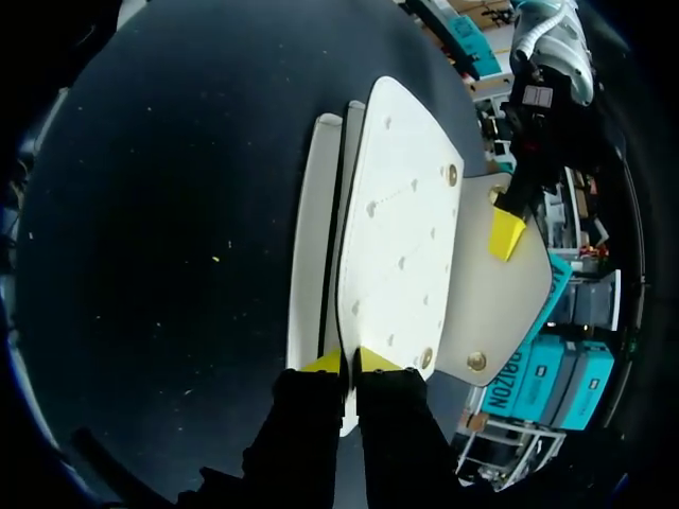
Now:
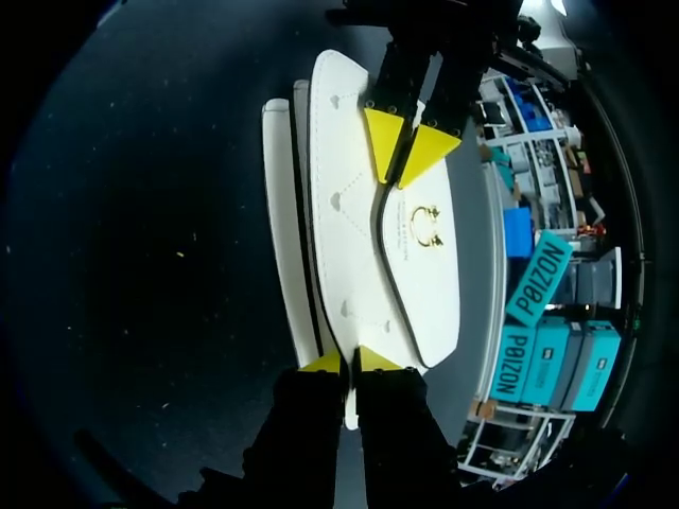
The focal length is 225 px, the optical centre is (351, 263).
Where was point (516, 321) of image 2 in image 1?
hidden
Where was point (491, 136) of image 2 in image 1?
[501, 152]
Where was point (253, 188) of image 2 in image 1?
[282, 204]
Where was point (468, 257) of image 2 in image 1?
hidden
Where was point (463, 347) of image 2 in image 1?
hidden
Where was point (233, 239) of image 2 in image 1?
[264, 248]
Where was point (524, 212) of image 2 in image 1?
hidden
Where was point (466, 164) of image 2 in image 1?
hidden
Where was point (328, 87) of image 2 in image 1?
moved
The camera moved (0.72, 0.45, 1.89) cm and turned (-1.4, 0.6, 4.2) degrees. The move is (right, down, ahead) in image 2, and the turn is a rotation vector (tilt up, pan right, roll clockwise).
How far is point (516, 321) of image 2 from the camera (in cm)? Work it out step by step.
Same point in image 1: hidden, so can't triangulate
Depth by eye ≈ 69.0 cm
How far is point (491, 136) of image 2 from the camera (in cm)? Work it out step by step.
Same point in image 1: (501, 152)
Lens distortion: too large to triangulate
Depth by eye ≈ 215.6 cm
